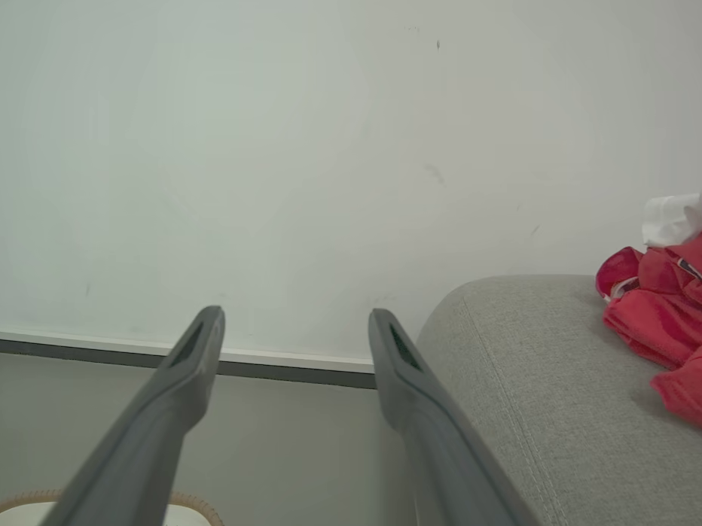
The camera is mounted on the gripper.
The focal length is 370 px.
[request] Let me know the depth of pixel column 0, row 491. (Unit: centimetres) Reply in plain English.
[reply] Pixel column 0, row 491 appears at a camera distance of 46.0 cm.
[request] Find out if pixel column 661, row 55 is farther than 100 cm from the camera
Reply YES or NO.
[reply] NO
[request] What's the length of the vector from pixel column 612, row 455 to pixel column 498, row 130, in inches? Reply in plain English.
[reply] Between pixel column 612, row 455 and pixel column 498, row 130, the distance is 17.0 in.
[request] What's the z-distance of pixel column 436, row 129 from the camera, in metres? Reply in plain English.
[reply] The range from the camera to pixel column 436, row 129 is 0.547 m.
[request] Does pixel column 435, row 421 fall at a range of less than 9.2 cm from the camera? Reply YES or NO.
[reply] YES
